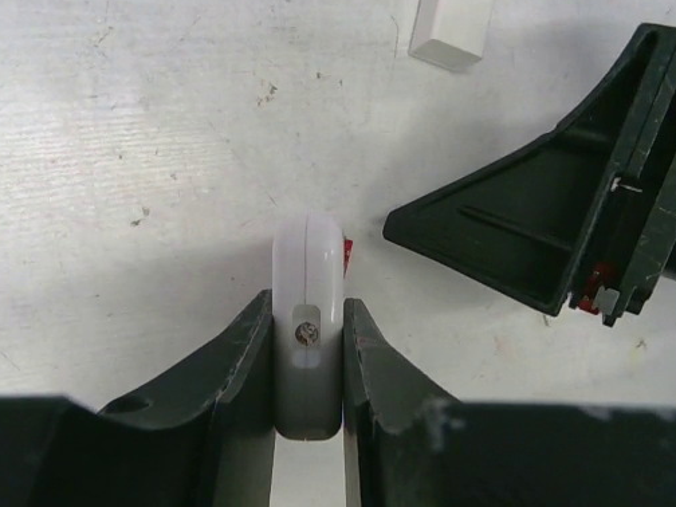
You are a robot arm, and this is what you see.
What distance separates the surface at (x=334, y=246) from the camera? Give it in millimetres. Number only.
118
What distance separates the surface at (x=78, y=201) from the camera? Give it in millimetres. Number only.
216
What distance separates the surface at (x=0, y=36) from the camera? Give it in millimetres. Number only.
203
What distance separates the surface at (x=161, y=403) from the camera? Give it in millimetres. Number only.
76
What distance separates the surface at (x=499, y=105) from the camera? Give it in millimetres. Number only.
279
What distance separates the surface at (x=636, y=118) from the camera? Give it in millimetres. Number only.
169
